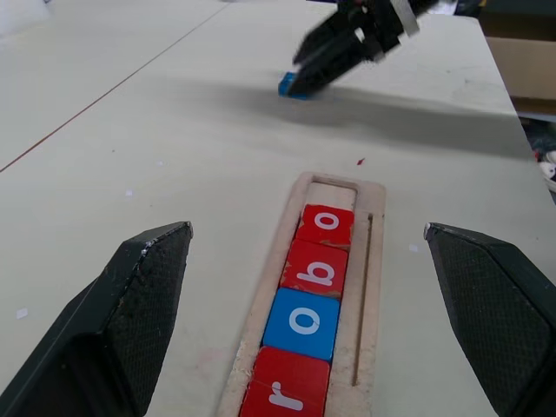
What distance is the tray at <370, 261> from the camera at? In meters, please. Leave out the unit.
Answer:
0.192
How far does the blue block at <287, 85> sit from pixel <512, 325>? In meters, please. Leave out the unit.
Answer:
0.304
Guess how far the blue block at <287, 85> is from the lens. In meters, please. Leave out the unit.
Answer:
0.332
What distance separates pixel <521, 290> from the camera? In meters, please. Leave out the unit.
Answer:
0.065
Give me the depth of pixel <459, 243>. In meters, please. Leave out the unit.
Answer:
0.087
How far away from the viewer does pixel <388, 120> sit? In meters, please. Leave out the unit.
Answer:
0.311
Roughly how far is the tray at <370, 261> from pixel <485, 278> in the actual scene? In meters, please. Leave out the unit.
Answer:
0.117
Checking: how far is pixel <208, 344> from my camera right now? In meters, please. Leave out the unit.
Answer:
0.159
